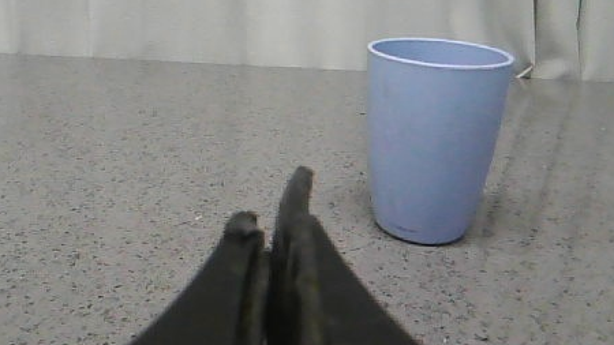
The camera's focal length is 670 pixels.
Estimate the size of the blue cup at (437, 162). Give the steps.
True span ≈ 12.1 cm
Opposite edges: (436, 243), (441, 40)
Span in the image = √((441 - 436)² + (243 - 40)²) = 203 px
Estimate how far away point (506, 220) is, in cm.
41.6
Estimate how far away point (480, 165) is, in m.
0.361
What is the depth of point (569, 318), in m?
0.313
